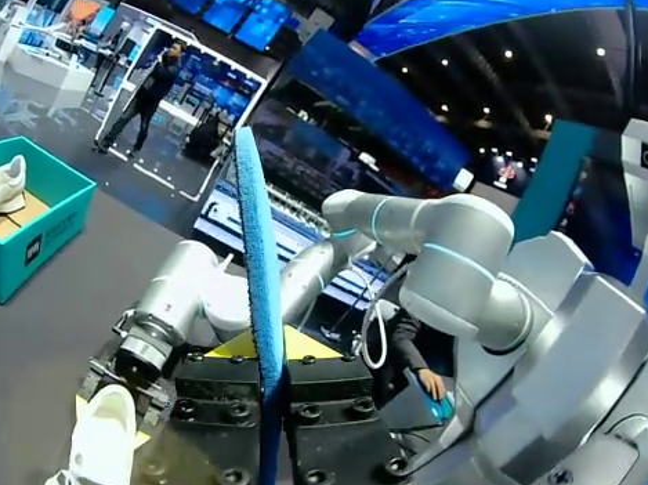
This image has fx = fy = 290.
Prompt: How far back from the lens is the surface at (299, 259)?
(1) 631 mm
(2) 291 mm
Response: (1)

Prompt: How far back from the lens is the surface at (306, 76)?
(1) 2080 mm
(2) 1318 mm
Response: (1)

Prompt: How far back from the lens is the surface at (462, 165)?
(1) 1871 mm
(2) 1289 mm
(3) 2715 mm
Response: (3)

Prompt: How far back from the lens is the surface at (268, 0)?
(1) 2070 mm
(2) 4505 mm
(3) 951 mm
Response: (2)

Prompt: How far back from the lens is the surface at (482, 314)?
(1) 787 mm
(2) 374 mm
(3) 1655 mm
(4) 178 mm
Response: (2)

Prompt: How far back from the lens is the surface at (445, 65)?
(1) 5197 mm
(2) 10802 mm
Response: (1)

